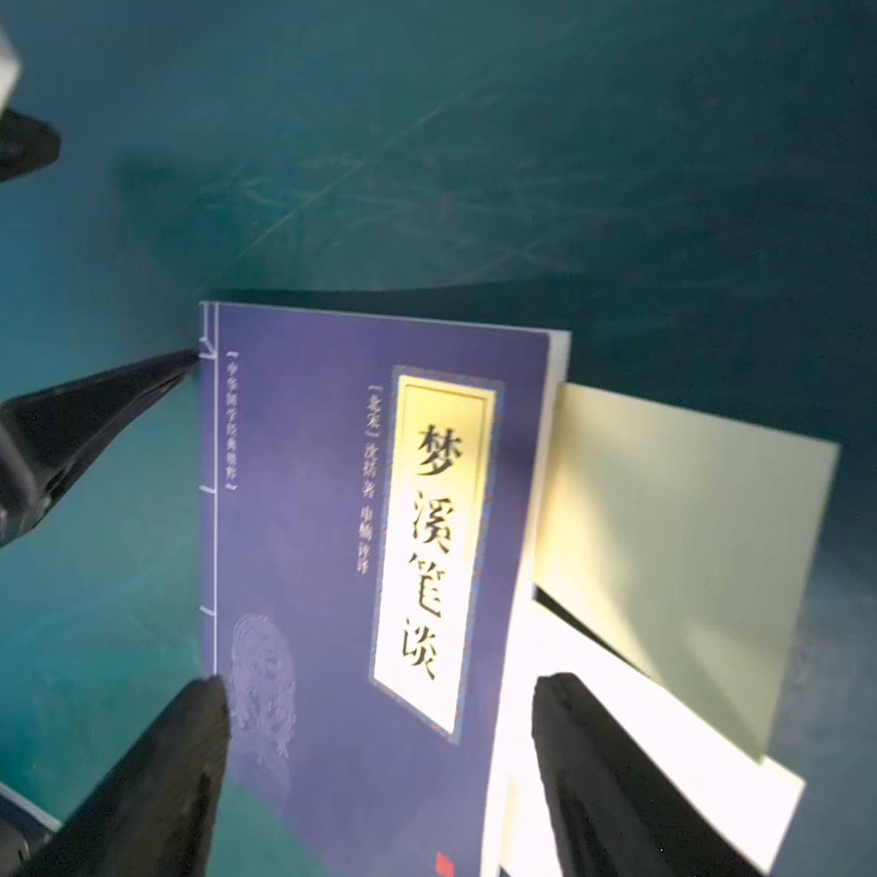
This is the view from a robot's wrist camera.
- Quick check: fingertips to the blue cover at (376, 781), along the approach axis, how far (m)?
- 0.043 metres
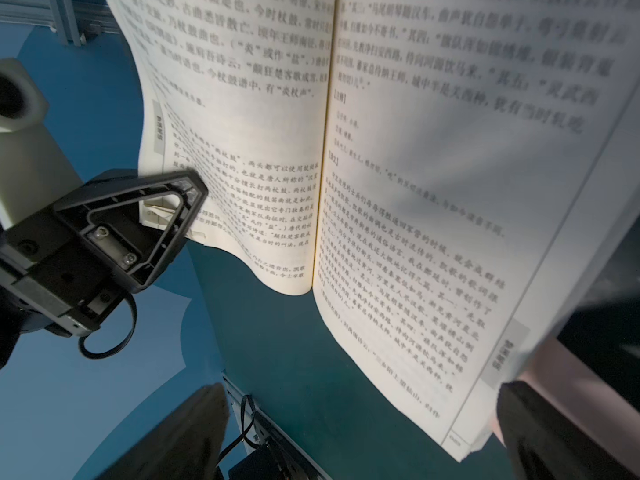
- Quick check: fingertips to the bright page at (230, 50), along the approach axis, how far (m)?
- 0.066 metres
